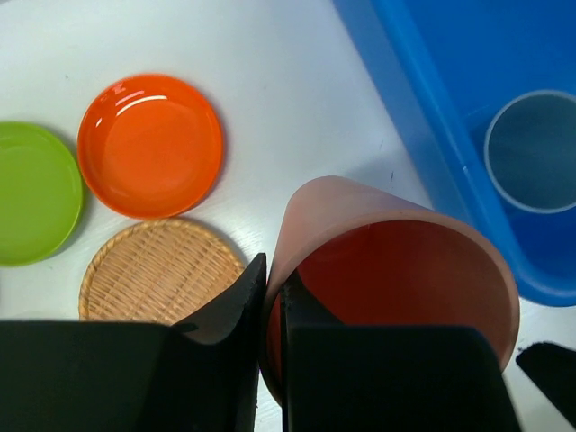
Please work out how wide the small orange round plate at (150,137) is. Give it in mm. Tell me briefly. Answer: The real width of the small orange round plate at (150,137) is roughly 151 mm.
What's the depth of the lime green plate at (40,182) in this frame? Give it in mm. Tell me briefly. Answer: The lime green plate at (40,182) appears at a camera distance of 370 mm.
